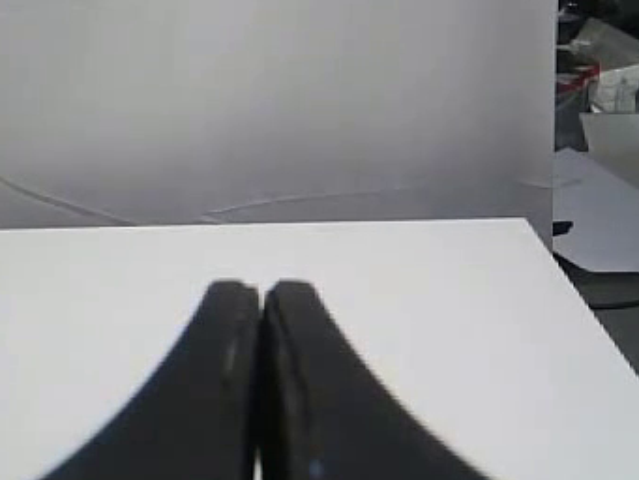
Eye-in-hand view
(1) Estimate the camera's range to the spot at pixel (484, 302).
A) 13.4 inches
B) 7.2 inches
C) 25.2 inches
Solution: C
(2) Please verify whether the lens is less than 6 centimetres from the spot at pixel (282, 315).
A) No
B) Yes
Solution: A
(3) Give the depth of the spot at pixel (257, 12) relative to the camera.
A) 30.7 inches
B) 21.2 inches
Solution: A
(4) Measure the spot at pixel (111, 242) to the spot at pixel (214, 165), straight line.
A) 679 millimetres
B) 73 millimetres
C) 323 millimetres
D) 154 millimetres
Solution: D
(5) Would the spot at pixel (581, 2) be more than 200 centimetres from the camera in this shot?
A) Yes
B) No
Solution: A
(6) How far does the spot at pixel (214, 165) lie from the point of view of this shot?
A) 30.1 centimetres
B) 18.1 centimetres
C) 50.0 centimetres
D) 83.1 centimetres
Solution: D
